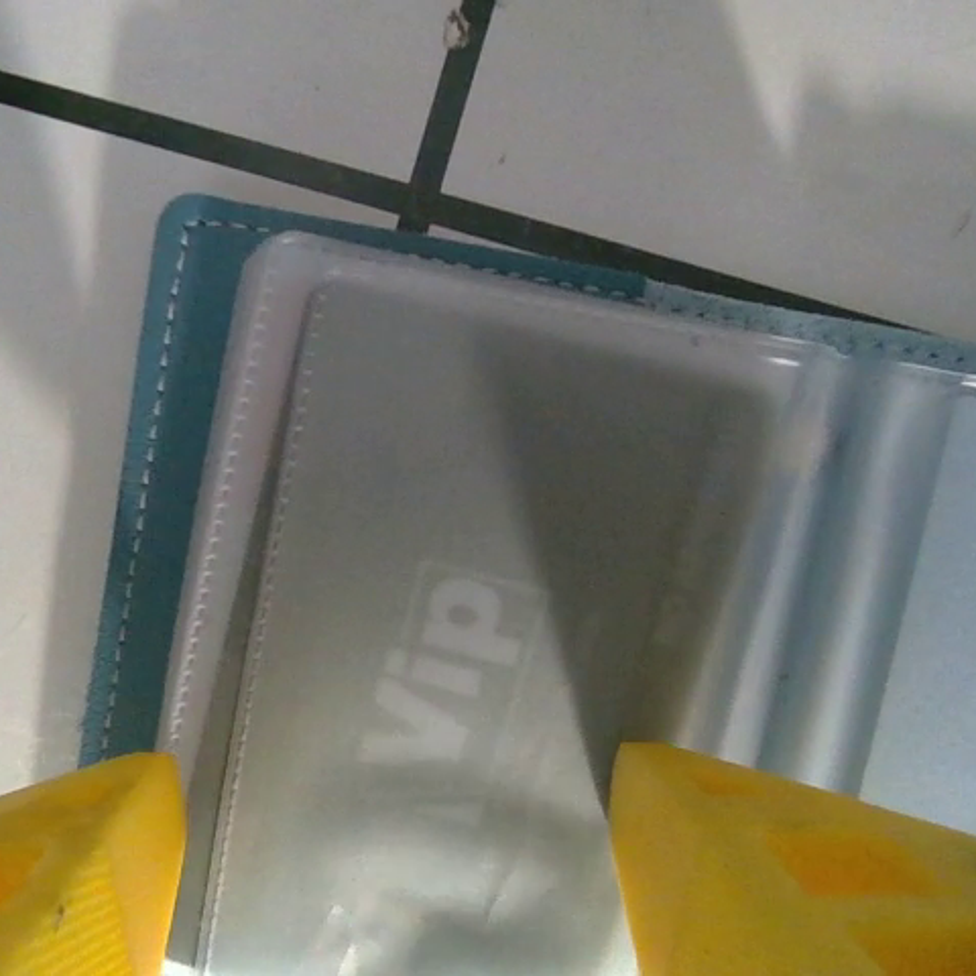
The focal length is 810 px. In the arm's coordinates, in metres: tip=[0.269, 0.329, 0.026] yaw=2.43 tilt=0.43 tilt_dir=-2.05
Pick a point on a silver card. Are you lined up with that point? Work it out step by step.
Silver card: at (478, 674)
Going straight down, the gripper lands at: (397, 774)
Offset right in the picture ≈ 0.010 m
Offset up in the picture ≈ 0.013 m
Picture right, in the arm's axes = (cos(yaw), sin(yaw)) = (cos(2.43), sin(2.43)) = (-0.757, 0.653)
Picture up, in the arm's axes = (-sin(yaw), cos(yaw)) = (-0.653, -0.757)
Move = offset right × picture right + offset up × picture up = 0.010 × (-0.757, 0.653) + 0.013 × (-0.653, -0.757) = (-0.016, -0.003) m
Goal = tip + move = (0.269, 0.329) + (-0.016, -0.003) = (0.253, 0.326) m
Length of the move = √((-0.016)² + (-0.003)²) = 0.016 m
Lined up (within 0.02 m)? 0.016 < 0.02, so yes
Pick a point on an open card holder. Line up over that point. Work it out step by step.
Open card holder: at (163, 509)
Going straight down, the gripper lands at: (397, 774)
Offset right in the picture ≈ -0.030 m
Offset up in the picture ≈ 0.032 m
Picture right, in the arm's axes = (cos(yaw), sin(yaw)) = (cos(2.43), sin(2.43)) = (-0.757, 0.653)
Picture up, in the arm's axes = (-sin(yaw), cos(yaw)) = (-0.653, -0.757)
Move = offset right × picture right + offset up × picture up = -0.030 × (-0.757, 0.653) + 0.032 × (-0.653, -0.757) = (0.002, -0.044) m
Goal = tip + move = (0.269, 0.329) + (0.002, -0.044) = (0.271, 0.285) m
Length of the move = √(0.002² + (-0.044)²) = 0.044 m
Lined up to begin with (within 0.02 m)? 0.044 ≥ 0.02, so no
